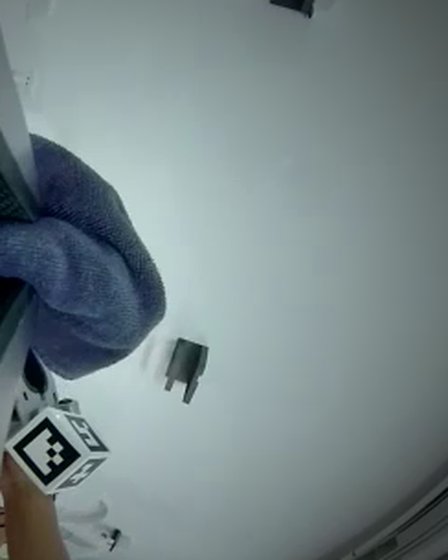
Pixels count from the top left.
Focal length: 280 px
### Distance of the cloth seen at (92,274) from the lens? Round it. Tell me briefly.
Roughly 4 in from the viewpoint.

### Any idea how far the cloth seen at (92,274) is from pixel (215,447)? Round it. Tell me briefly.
roughly 46 in

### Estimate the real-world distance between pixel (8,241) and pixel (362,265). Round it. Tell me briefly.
Roughly 32 in.

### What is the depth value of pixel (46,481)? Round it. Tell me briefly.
About 8 in.

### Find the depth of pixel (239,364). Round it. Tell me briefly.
About 35 in from the camera.

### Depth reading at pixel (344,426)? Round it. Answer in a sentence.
It's about 39 in away.

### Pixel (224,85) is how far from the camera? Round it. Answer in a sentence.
It's roughly 23 in from the lens.

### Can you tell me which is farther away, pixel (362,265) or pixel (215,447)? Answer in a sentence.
That's pixel (215,447).

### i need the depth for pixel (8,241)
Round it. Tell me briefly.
Depth: 3 in.

